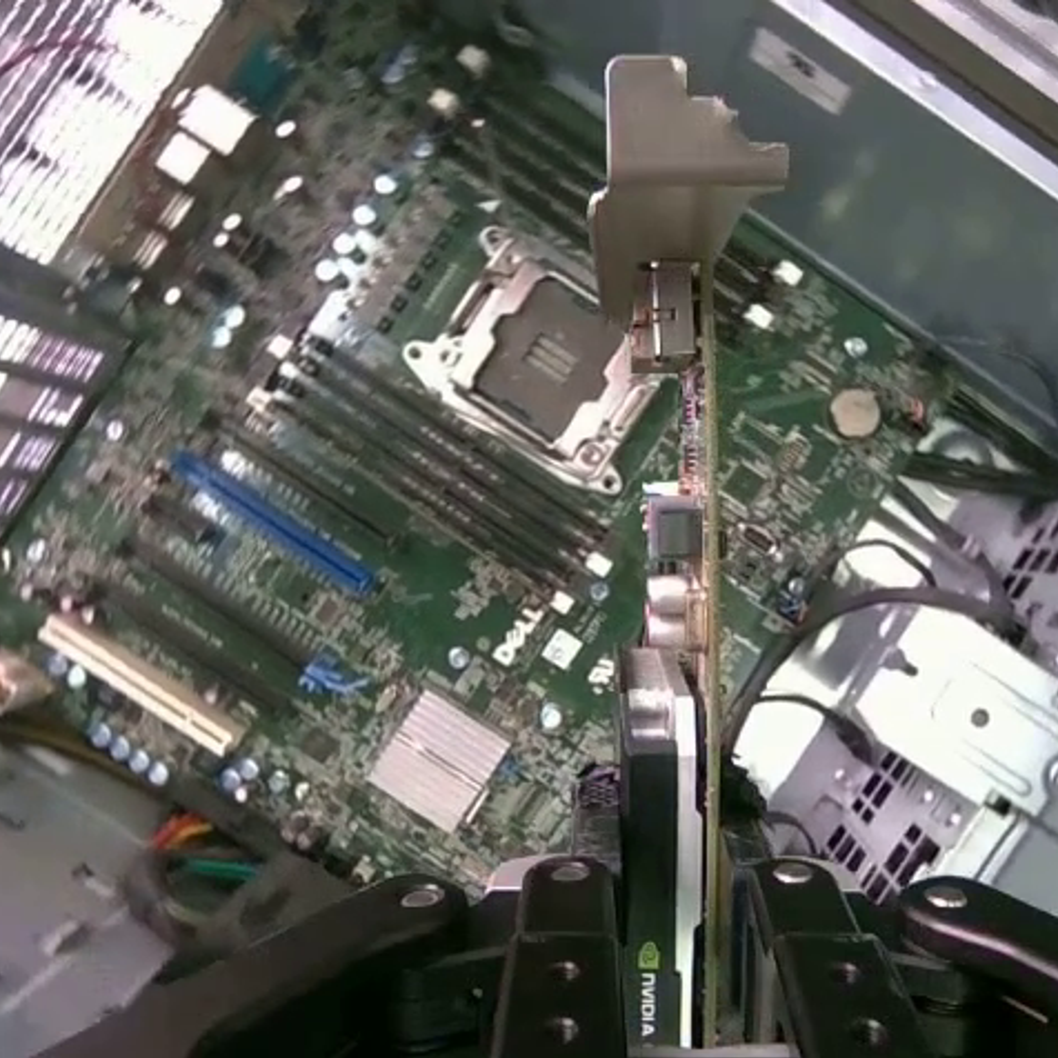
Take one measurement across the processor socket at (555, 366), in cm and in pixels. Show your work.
Real span ≈ 8.5 cm
Edges: (460, 302), (637, 421)
Span in the image = √((637 - 460)² + (421 - 302)²) = 213 px
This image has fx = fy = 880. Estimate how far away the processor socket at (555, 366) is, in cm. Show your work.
Distance = focal length · real span / span in the image = 880 · 8.5 / 213 = 35.1 cm
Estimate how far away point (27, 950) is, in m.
0.252
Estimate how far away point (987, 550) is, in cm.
38.0
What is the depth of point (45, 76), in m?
0.364
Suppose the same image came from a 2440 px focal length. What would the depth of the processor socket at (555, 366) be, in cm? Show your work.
Distance = focal length · real span / span in the image = 2440 · 8.5 / 213 = 97.4 cm
